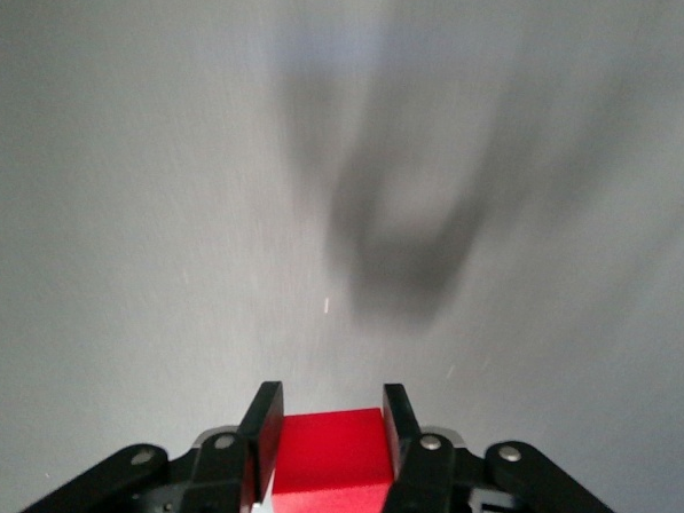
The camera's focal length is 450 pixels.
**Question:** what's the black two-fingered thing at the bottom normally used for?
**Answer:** gripping and moving objects

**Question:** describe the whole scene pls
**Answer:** Two black jaws come in from the bottom edge with a bright red block between them. Behind them is a smooth grey surface, mostly bare apart from a few tiny light marks. A soft, dark forked shadow falls across the upper middle and right.

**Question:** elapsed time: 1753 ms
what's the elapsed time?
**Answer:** The elapsed time is 1753 ms.

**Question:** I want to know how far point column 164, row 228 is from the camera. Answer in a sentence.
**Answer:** That's 7.3 inches.

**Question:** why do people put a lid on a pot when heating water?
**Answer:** A lid traps heat and steam, so the water boils sooner.

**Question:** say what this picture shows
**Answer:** A black two-finger gripper holds a red block in front of a plain grey surface with a blurry shadow on it.

